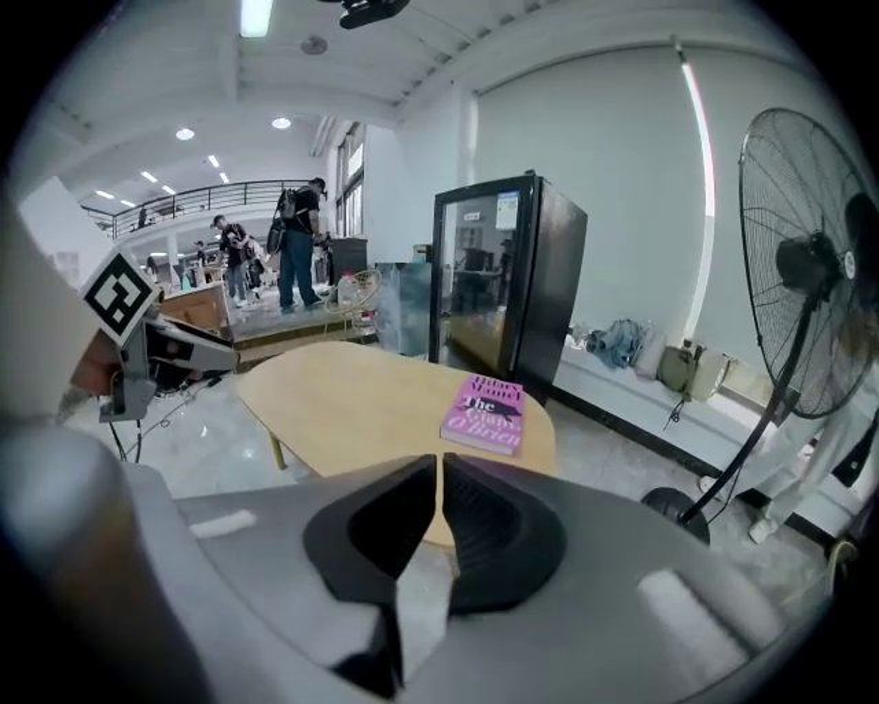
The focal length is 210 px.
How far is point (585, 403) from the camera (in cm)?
112.9
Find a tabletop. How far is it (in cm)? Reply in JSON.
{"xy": [344, 392], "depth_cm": 55.7}
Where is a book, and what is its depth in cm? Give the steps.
Location: (484, 413)
Edge pixels: (453, 404), (522, 423)
Span in pixels = √((522 - 453)² + (423 - 404)²) = 72 px
Physical span ≈ 16.3 cm
Distance = focal length · physical span / span in pixels = 210 · 16.3 / 72 = 47.5 cm
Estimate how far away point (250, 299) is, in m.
2.81
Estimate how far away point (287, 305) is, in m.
2.42
